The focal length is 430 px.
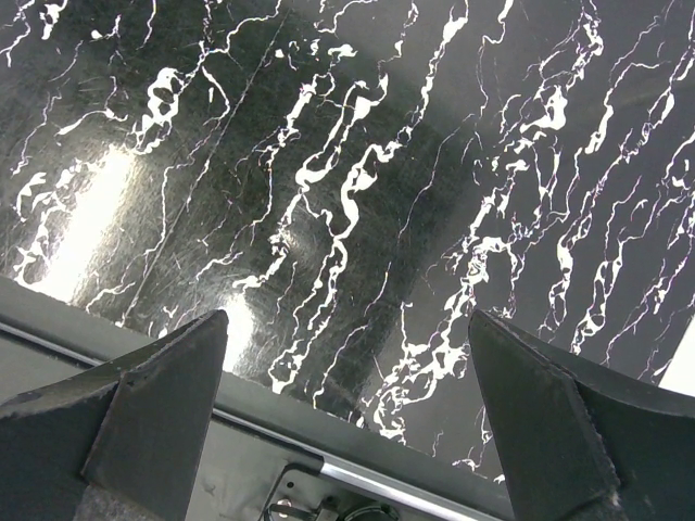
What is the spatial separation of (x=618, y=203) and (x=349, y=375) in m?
0.318

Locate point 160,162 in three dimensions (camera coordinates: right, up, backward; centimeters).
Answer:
(-15.2, 8.2, -33.6)

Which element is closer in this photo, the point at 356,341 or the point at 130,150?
the point at 130,150

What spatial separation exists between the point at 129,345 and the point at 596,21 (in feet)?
1.687

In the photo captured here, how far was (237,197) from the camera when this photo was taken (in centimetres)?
35.0

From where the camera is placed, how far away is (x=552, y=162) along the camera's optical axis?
405mm

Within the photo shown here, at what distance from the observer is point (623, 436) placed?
0.066 metres

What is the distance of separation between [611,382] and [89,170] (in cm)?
36.5

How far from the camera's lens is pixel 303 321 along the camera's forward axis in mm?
372

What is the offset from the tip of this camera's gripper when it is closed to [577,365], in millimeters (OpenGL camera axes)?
(52, -3, 56)

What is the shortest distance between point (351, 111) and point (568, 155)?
21.6 cm

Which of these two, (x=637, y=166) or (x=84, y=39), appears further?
(x=637, y=166)

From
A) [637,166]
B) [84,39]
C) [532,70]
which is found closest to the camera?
[84,39]

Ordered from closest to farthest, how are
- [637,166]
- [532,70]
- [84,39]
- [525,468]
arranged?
1. [525,468]
2. [84,39]
3. [532,70]
4. [637,166]

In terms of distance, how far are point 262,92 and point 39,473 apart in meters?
0.334

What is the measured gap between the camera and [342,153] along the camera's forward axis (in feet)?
1.194

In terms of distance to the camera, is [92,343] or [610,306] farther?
[610,306]

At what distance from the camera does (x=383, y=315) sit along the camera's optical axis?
1.268 feet

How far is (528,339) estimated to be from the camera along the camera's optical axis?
11.3cm

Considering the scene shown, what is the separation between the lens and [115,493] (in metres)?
0.079

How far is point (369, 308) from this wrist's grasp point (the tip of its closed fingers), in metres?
0.236

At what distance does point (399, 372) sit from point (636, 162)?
319mm

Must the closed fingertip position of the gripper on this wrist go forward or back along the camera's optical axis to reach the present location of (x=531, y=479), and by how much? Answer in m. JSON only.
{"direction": "back", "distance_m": 0.049}

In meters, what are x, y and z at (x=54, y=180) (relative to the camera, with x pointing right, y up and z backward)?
(-0.227, 0.065, -0.322)

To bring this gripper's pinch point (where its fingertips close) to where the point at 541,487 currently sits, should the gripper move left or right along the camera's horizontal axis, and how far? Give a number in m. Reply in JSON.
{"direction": "right", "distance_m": 0.045}

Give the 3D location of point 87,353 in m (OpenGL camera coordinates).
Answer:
(-0.215, -0.072, -0.342)

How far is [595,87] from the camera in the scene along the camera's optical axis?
407mm
